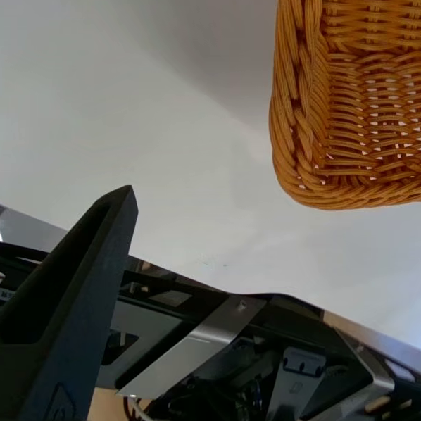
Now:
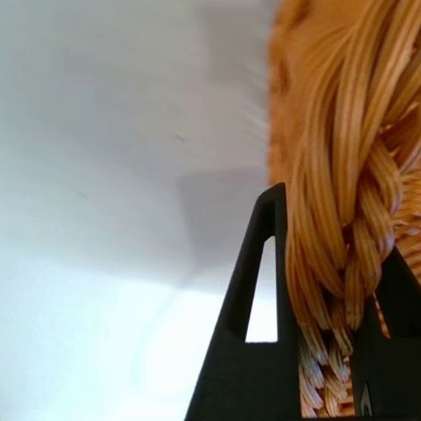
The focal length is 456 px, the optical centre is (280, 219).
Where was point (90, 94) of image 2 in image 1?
out of view
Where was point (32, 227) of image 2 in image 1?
out of view
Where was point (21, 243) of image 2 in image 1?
[132, 11]
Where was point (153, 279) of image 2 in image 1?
[224, 95]
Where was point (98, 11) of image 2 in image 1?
out of view
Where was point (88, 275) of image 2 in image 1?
[174, 70]
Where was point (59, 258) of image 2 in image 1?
[156, 40]
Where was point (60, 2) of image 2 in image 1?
out of view
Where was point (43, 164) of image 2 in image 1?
out of view
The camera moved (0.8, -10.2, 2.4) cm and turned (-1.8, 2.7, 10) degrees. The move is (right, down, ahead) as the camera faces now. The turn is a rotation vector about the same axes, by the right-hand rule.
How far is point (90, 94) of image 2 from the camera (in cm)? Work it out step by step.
In image 1: out of view, so can't triangulate
Depth ≈ 15.6 cm
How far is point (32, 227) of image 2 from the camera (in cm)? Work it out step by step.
In image 1: out of view, so can't triangulate
Depth ≈ 18.2 cm
